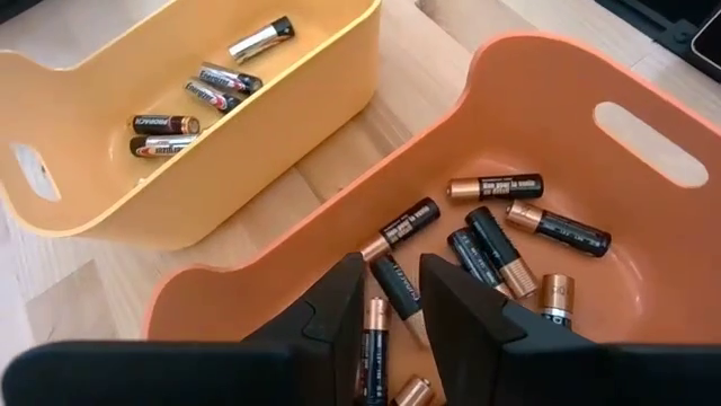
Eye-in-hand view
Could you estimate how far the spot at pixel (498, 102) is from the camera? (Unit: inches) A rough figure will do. Estimated at 7 inches.
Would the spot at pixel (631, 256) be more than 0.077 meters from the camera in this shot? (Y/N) Y
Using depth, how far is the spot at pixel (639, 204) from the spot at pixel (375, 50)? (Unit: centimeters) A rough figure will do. Roughly 15 centimeters.
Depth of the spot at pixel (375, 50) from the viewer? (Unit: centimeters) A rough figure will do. 19 centimeters, roughly.
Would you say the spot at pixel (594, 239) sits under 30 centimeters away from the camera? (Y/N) Y
